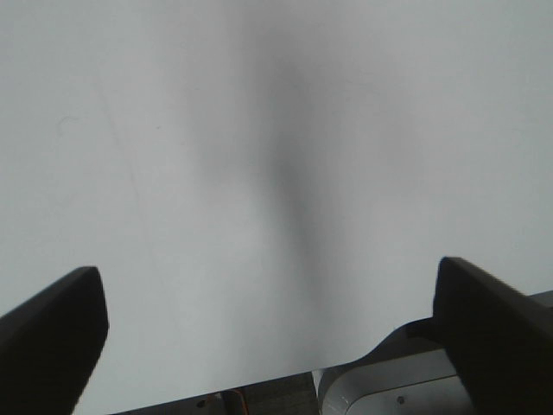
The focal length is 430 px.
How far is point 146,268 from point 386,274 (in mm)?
189

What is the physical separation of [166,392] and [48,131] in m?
0.224

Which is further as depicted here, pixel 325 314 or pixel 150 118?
pixel 325 314

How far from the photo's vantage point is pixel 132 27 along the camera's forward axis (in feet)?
0.998

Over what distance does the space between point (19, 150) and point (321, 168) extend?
224mm

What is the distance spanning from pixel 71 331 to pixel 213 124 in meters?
0.231

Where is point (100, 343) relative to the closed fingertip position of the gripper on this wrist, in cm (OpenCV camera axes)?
(-4.7, 1.0, -0.4)

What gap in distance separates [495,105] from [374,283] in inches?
6.38

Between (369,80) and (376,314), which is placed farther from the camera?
(376,314)

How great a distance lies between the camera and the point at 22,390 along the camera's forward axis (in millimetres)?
82

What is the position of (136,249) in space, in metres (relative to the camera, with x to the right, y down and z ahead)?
(-0.107, 0.047, 0.331)

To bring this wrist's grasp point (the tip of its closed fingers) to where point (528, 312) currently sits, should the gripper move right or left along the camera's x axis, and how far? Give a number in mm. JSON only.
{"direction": "right", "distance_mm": 52}

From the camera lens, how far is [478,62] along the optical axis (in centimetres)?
31.4

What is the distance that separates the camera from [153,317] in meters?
0.340

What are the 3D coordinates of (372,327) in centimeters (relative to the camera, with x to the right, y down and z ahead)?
(7.9, 11.2, 34.6)

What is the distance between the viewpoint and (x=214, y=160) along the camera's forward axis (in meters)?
0.322

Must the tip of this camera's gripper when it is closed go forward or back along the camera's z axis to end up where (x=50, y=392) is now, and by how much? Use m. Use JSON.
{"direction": "back", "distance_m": 0.028}

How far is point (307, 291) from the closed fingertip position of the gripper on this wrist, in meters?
0.226

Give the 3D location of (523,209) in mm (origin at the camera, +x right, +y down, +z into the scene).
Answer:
(192, 16, 334)

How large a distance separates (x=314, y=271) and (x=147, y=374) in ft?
0.522

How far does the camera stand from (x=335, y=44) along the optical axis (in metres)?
0.309

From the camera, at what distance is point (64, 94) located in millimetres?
311

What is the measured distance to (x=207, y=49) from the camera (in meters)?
0.308

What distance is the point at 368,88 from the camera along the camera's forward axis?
31.5 centimetres

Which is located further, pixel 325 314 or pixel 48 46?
pixel 325 314
